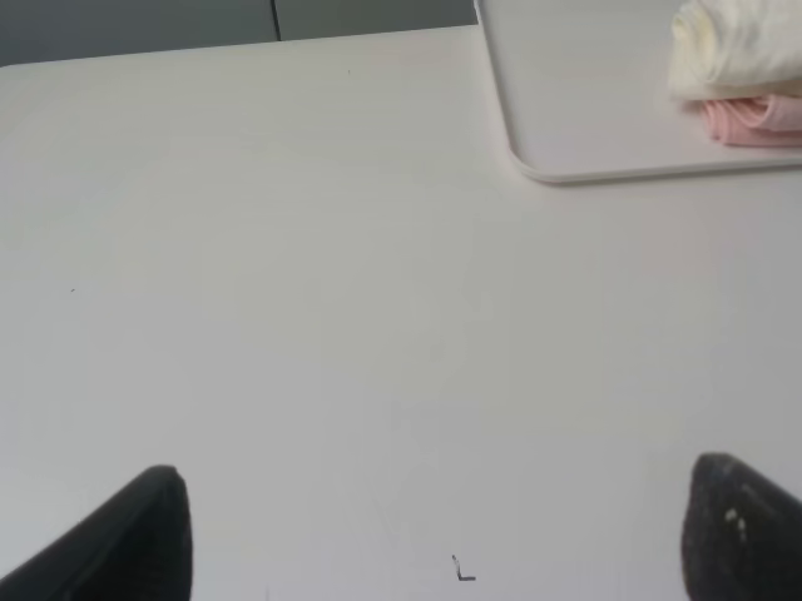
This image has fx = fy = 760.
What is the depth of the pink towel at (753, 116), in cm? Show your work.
Actual size ≈ 3.3 cm
Endpoints: (753, 99), (753, 145)
Apparent size = 145 - 99 = 46 px
Distance from the camera = focal length * actual size / apparent size = 760 * 3.3 / 46 = 54.5 cm
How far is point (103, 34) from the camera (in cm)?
70.6
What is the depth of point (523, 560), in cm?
38.0
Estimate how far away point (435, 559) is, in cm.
38.1
